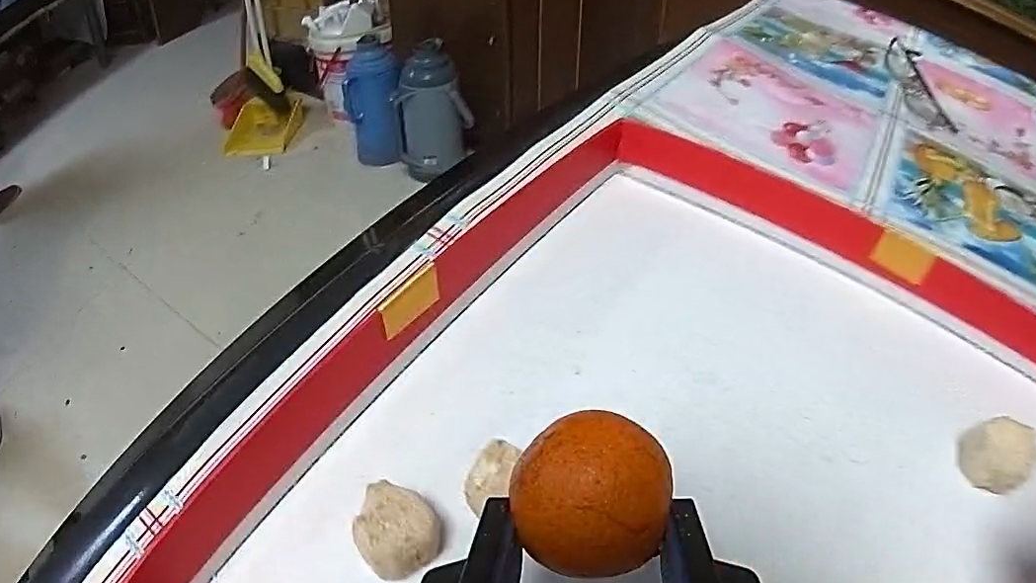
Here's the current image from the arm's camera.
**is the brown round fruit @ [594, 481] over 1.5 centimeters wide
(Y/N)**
Y

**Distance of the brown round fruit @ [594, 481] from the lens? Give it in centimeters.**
~10.1 centimeters

